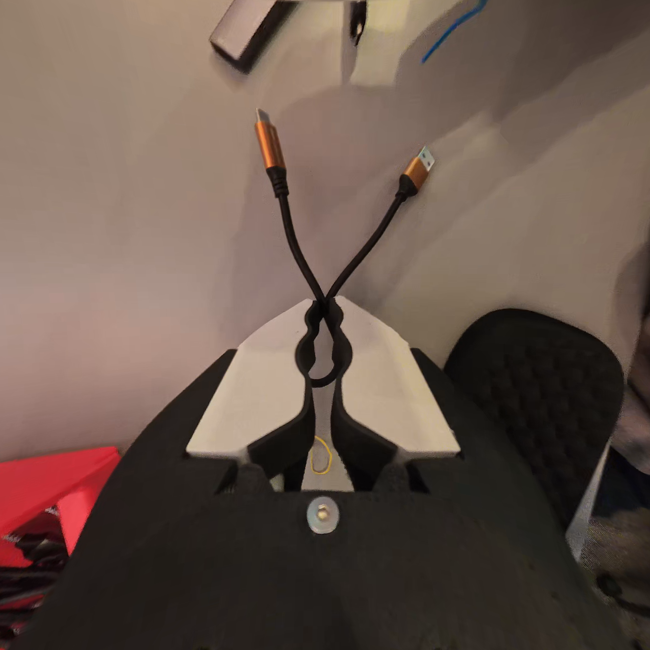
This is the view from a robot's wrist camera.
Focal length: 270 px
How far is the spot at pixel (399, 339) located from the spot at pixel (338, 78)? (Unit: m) About 0.174 metres, straight-line.
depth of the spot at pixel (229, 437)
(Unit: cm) Its depth is about 6.6 centimetres.
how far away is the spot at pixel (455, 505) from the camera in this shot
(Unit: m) Around 0.054 metres.
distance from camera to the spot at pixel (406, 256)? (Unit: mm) About 185 millimetres from the camera.
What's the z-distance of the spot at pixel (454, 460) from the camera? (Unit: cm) It's 6.1 centimetres away.
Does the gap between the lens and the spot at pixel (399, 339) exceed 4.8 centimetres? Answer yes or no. Yes
